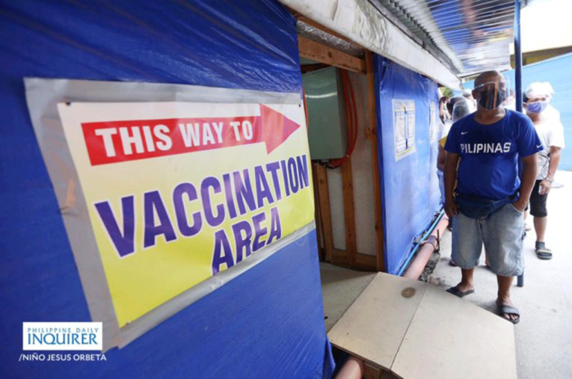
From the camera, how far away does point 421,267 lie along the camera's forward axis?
8.45 feet

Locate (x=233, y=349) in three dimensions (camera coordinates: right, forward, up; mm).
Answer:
(-190, 993, -583)

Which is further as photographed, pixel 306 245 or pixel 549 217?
pixel 549 217

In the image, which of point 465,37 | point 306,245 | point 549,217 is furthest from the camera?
point 549,217

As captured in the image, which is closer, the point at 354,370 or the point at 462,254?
the point at 354,370

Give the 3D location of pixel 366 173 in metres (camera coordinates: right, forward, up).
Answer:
(0.70, 2.38, 0.14)

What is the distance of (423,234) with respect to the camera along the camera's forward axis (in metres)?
3.36

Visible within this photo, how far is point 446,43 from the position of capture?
303 centimetres

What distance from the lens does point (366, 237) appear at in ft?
8.29

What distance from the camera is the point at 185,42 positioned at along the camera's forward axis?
813mm

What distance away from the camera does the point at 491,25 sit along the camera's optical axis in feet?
8.26

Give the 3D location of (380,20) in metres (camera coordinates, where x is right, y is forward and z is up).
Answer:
(0.56, 1.63, 1.01)

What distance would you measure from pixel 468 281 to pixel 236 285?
2.16m

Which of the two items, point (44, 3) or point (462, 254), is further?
point (462, 254)

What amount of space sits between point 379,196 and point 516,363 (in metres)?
1.33

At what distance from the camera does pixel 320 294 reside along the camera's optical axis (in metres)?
1.49

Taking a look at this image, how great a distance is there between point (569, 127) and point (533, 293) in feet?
19.9

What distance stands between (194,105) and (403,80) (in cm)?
241

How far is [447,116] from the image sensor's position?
4570mm

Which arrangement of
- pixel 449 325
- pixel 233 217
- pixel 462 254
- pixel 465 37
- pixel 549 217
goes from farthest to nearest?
pixel 549 217
pixel 465 37
pixel 462 254
pixel 449 325
pixel 233 217

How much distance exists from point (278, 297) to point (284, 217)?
1.15 ft

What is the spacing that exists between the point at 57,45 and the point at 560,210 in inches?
222

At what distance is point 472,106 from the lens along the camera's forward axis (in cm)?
328
